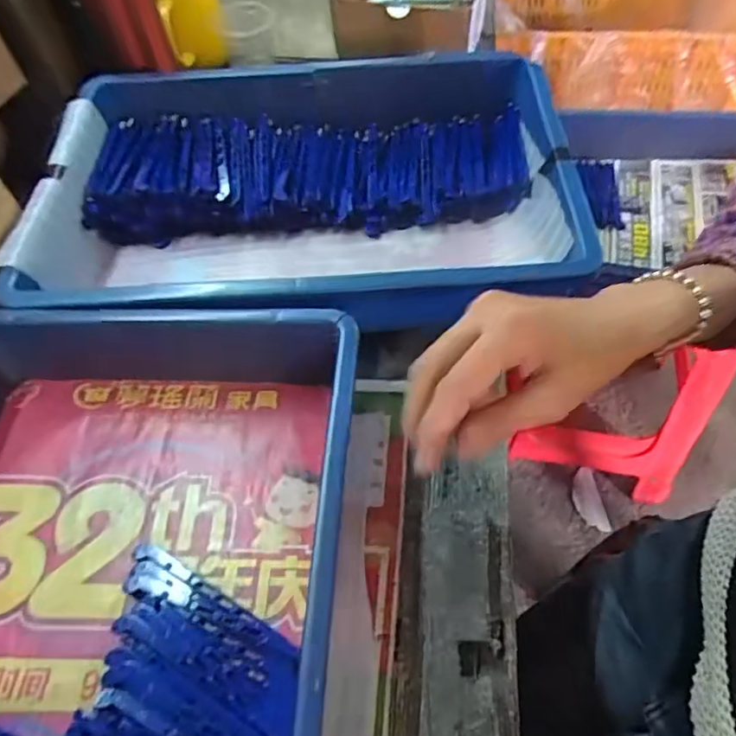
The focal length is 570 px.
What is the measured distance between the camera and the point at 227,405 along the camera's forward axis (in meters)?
0.436

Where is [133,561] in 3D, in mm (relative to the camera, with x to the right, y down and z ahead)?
(-151, 126, 371)

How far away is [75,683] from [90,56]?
0.652 meters

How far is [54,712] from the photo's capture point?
326 millimetres

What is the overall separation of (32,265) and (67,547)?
0.204 meters

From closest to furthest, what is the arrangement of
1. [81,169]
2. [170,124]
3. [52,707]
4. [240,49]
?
1. [52,707]
2. [81,169]
3. [170,124]
4. [240,49]

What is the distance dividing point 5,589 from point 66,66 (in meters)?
0.570

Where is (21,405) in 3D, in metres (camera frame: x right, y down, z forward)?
(-0.260, 0.029, 0.442)

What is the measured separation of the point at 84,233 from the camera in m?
0.496

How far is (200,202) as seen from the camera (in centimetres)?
50.6

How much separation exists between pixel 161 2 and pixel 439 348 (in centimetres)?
52.4

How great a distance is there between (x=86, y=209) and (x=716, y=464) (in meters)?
1.053

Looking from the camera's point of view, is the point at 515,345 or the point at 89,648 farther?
the point at 89,648

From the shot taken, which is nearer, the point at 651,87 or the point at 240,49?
the point at 240,49

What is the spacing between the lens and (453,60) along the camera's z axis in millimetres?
537

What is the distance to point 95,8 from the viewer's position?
1.915 feet

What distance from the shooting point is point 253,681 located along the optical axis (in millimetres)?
322

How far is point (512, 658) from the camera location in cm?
32.5

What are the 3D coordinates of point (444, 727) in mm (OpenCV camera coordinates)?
(41, 195, 297)

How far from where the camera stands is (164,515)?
1.271 feet

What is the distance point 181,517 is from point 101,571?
2.25 inches

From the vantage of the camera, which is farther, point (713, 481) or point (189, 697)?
point (713, 481)

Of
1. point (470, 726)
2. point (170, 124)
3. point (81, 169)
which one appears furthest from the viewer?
point (170, 124)
